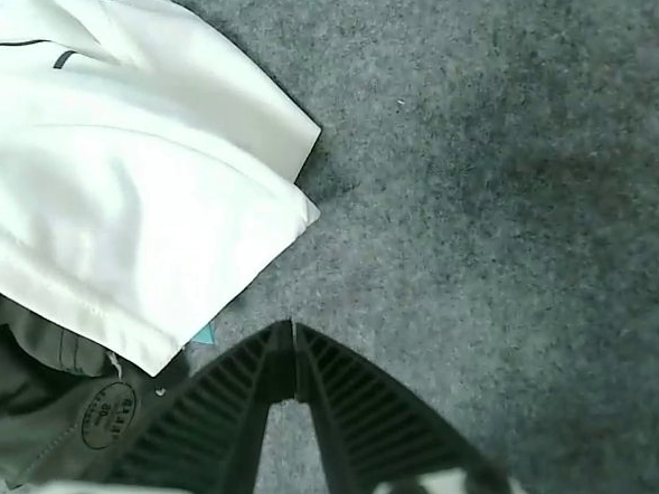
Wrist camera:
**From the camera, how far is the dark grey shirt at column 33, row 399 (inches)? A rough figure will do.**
9 inches.

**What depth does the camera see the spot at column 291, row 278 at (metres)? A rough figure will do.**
0.26 metres.

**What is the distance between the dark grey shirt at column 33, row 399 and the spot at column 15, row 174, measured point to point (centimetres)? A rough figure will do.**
10 centimetres.

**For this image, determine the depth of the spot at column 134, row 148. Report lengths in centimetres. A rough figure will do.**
19 centimetres.

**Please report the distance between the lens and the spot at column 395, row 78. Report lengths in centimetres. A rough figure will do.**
25 centimetres.

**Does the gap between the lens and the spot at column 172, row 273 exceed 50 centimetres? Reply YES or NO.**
NO.

